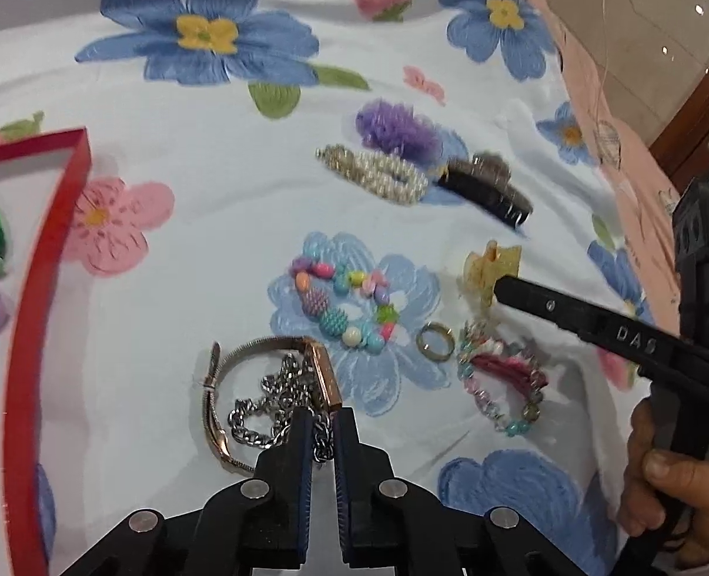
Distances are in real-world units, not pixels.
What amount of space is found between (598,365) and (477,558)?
10.36 inches

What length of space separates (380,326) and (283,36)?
1.308 feet

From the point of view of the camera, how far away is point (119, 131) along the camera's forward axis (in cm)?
20.4

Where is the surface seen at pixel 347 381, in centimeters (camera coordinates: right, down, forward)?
(-0.3, 4.5, 17.0)

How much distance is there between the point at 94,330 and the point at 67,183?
8.9 cm

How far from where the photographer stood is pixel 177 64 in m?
0.274

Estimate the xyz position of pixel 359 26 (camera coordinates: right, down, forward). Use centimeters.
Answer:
(1.8, -39.8, 44.6)

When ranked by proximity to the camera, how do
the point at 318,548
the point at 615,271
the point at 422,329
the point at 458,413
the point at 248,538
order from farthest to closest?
the point at 615,271 > the point at 422,329 > the point at 458,413 > the point at 318,548 > the point at 248,538

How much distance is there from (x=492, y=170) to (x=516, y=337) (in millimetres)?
168

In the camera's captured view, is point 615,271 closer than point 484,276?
No

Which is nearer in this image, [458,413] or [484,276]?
[458,413]

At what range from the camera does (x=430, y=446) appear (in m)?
0.161

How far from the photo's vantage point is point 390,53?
471 mm

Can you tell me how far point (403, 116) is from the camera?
313 mm

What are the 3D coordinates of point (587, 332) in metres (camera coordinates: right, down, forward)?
(0.109, 0.018, 0.143)

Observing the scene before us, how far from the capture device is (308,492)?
3.02 inches

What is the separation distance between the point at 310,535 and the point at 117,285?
0.144 m

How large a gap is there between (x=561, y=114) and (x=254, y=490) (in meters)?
0.684

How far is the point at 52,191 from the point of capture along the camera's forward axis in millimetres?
163

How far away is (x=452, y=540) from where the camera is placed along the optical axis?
0.058 metres

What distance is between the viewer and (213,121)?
0.240 metres

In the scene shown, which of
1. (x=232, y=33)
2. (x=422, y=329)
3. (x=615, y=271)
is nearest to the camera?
(x=422, y=329)
